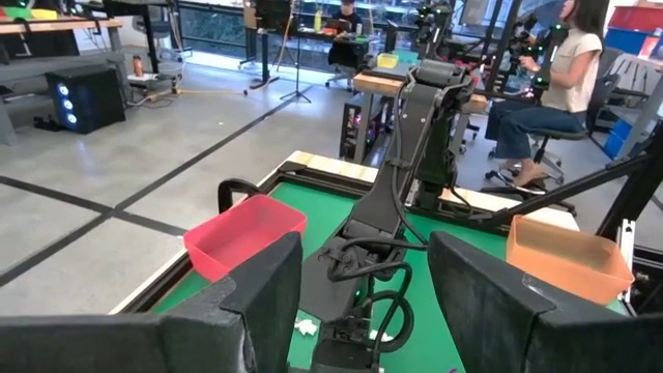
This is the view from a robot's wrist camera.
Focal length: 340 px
Please verify whether the lens is less than 3 meters from the spot at (91, 284). (yes/no)
Answer:
Yes
The spot at (168, 217): how much farther than the spot at (546, 266)? In m, please. Round it.
Answer:
1.2 meters
Please report the distance between the lens and the spot at (240, 132). In m, please. Round it.
Answer:
2.8 meters
How far off is the spot at (276, 34) from whoever took this picture? In m, please. Round it.
Answer:
3.5 meters
Depth reading at the spot at (348, 247)? In m, please. Round it.
Answer:
0.3 meters
